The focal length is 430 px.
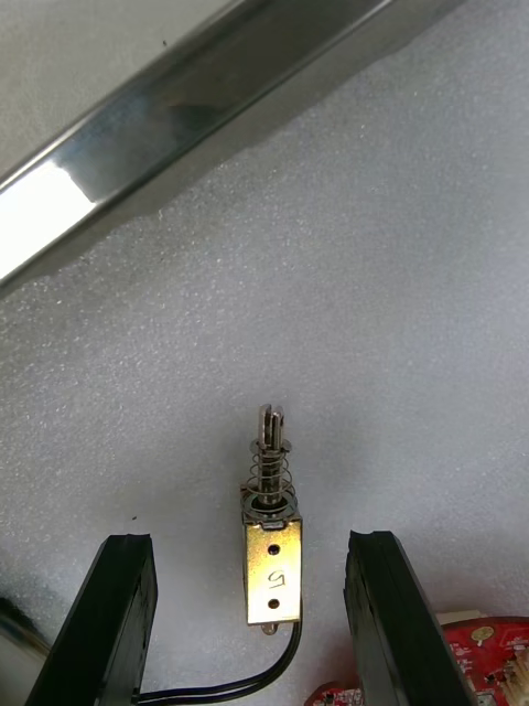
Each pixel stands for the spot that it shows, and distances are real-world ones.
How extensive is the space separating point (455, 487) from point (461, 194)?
77 mm

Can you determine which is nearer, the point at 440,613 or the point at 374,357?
the point at 374,357

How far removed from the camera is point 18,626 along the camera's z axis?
4.46 inches

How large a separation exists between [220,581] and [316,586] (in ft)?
0.091

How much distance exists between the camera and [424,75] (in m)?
0.092

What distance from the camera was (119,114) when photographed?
0.207 ft

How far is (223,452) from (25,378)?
50 millimetres

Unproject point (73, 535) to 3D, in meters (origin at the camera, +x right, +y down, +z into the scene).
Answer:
(-0.047, 0.050, 0.111)

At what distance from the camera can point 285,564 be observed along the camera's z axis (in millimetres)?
99

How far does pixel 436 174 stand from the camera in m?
0.097

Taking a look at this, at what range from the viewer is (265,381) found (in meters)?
0.105

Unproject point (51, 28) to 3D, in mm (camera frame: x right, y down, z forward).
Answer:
(-39, -61, 83)

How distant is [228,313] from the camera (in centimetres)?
10.0

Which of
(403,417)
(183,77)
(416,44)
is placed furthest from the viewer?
(403,417)

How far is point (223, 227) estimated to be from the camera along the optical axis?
0.096 meters

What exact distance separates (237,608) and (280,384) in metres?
0.069

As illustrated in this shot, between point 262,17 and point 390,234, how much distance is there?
0.053 metres

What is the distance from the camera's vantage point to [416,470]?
11.7 cm

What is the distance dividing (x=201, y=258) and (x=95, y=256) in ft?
0.076

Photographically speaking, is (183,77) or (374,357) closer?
(183,77)

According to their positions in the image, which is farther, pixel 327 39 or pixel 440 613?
pixel 440 613

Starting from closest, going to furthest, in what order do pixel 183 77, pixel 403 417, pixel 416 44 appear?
pixel 183 77 < pixel 416 44 < pixel 403 417

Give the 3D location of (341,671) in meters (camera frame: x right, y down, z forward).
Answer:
(0.027, 0.103, 0.134)
